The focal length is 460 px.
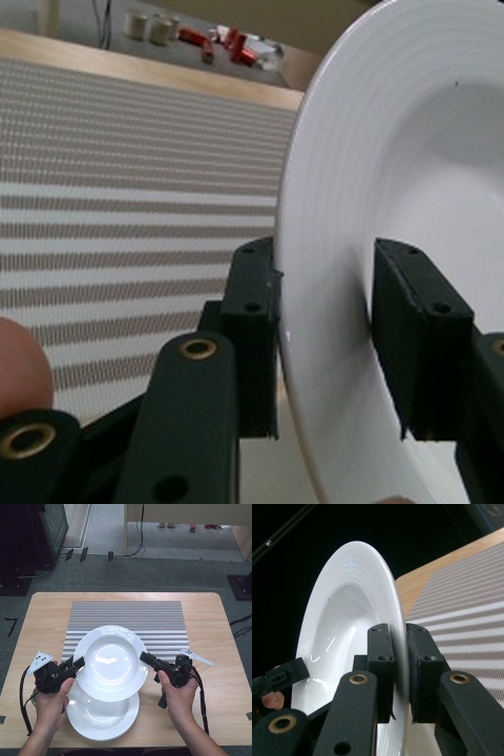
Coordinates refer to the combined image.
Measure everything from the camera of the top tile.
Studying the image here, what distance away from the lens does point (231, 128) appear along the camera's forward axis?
42.1 cm

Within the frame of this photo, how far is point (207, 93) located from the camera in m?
0.452

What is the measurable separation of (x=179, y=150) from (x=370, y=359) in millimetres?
294

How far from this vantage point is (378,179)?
13.2 cm

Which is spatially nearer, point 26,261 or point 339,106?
point 339,106

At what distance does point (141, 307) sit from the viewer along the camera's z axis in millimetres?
245

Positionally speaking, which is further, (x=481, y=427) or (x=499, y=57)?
(x=499, y=57)

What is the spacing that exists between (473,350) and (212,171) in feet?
1.008

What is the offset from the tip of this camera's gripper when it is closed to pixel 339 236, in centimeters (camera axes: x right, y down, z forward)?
(0.2, -1.1, -0.8)

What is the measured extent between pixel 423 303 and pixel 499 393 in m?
0.020

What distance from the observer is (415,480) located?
102 mm

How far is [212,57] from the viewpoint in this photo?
6.864 feet

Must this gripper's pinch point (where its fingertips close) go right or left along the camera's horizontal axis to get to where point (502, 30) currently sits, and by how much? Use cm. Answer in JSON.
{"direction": "right", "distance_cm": 7.9}

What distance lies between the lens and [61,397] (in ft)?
0.651

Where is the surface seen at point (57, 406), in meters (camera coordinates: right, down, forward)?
(-0.080, 0.064, 0.195)

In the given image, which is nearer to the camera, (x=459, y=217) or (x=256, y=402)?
(x=256, y=402)

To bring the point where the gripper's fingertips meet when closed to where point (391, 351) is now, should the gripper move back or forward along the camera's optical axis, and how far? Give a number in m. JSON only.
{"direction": "back", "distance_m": 0.025}

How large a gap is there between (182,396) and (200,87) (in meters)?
0.437

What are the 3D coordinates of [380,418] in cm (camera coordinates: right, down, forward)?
(2.9, 3.7, 9.9)

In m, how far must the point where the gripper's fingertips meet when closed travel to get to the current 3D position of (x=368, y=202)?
0.026

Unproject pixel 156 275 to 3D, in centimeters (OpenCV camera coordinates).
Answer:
(-5.4, 1.4, 26.5)

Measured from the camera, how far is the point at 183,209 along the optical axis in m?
0.315

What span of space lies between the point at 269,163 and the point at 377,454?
33.2cm

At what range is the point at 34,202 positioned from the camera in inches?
10.61

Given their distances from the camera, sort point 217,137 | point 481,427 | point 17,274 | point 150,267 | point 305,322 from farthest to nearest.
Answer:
1. point 217,137
2. point 150,267
3. point 17,274
4. point 305,322
5. point 481,427

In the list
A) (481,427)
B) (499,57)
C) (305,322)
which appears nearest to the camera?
(481,427)

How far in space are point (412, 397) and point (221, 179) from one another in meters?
0.295
